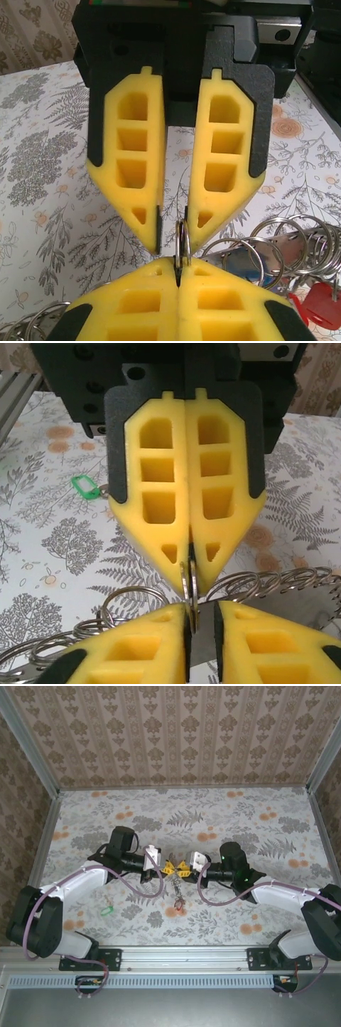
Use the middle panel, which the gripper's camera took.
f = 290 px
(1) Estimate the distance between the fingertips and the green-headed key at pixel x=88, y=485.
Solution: 31.1 centimeters
